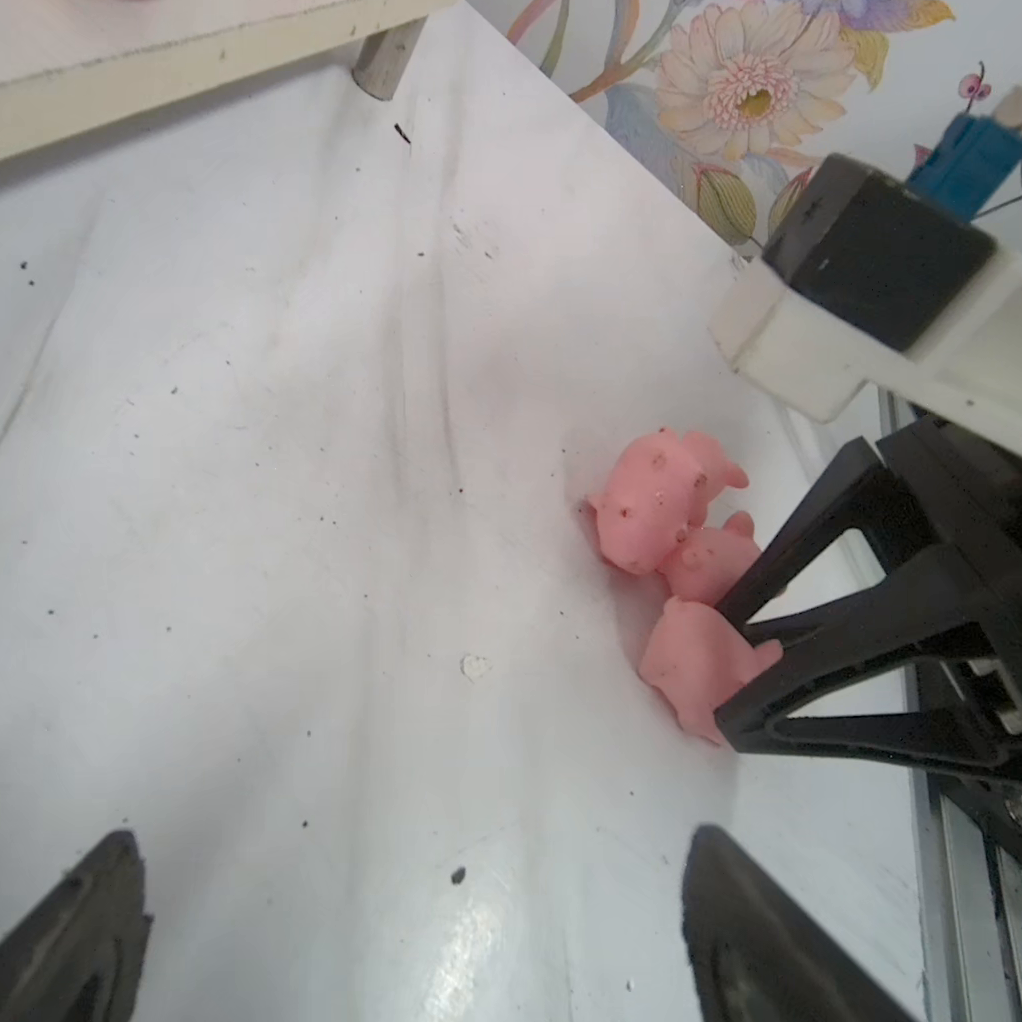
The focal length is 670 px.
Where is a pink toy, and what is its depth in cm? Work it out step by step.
Pixel: (697, 663)
Opposite edges: (677, 717), (727, 621)
Span in the image = √((727 - 677)² + (717 - 621)²) = 108 px
True span ≈ 3.4 cm
Depth = focal length × true span / span in the image = 670 × 3.4 / 108 = 21.1 cm
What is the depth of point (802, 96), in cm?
51.3
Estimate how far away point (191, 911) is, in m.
0.131
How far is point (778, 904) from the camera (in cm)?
7.6
